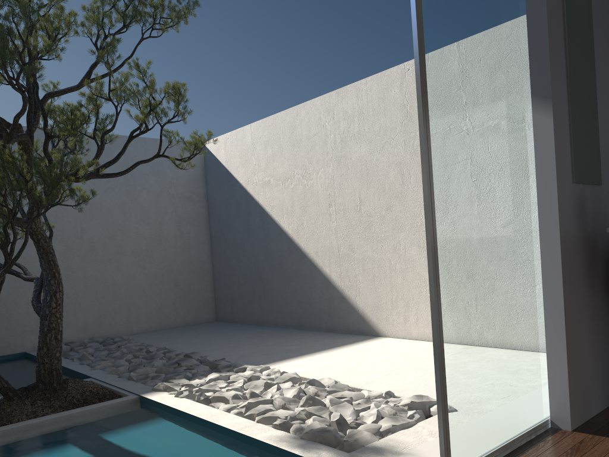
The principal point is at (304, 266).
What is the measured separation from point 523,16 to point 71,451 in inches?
130

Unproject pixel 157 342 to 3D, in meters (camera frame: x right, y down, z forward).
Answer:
(-1.78, 0.92, 6.39)

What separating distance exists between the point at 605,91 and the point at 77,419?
12.7 ft

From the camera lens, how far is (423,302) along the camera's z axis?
17.1ft

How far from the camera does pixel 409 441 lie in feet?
8.52

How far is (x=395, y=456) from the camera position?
242 centimetres

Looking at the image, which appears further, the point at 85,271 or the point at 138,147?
the point at 138,147

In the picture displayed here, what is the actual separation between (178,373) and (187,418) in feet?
3.69

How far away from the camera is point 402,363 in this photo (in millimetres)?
4296

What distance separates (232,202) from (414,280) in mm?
3349

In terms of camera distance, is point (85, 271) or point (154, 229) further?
point (154, 229)

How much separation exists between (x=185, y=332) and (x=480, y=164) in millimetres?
5481

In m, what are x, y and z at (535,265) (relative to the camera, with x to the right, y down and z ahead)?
(1.15, -0.01, 2.61)

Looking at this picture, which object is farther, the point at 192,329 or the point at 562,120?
the point at 192,329

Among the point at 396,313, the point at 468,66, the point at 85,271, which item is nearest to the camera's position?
the point at 468,66

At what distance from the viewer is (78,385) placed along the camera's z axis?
398 cm

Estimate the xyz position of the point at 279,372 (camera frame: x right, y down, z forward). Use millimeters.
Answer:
(-202, 843, 4205)

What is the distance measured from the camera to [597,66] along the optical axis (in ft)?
9.55

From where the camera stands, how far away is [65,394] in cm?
377

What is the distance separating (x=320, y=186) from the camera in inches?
244

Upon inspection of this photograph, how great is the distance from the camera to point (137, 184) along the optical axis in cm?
739

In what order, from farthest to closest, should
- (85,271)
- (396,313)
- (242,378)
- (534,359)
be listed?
(85,271), (396,313), (242,378), (534,359)

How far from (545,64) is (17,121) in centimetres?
279
